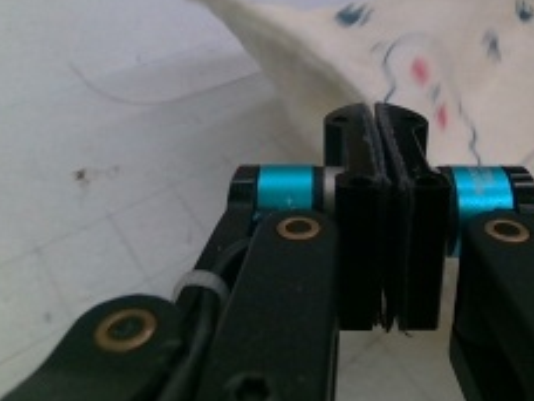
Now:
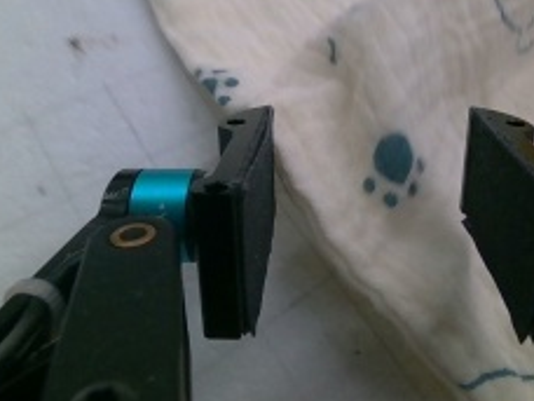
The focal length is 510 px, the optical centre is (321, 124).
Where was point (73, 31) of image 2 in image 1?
[80, 164]
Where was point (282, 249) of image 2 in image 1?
hidden
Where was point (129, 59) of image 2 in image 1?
[130, 188]
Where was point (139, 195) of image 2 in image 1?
on the gripper
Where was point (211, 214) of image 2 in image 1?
on the gripper
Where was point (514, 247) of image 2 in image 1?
on the gripper
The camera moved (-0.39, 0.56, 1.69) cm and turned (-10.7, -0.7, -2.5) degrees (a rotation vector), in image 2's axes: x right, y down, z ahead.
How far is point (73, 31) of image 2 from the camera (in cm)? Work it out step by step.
Same point in image 1: (80, 164)
Lens distortion: small
Corrected for the turn = (80, 164) rotated by (10.7, 0.7, 2.5) degrees = (87, 58)
Shift in y = 58 − 31 = 27 px
Pixels from centre = 58 − 124 = -66 px
Depth = (focal length × move down − pixels from centre × move ahead) / shift = (510 × 0.56 − (-66) × 1.69) / 27 = (285.6 − (-111.54)) / 27 = 397.14 / 27 = 14.7 cm
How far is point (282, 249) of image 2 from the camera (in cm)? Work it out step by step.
Same point in image 1: hidden, so can't triangulate
Depth by eye ≈ 11.4 cm
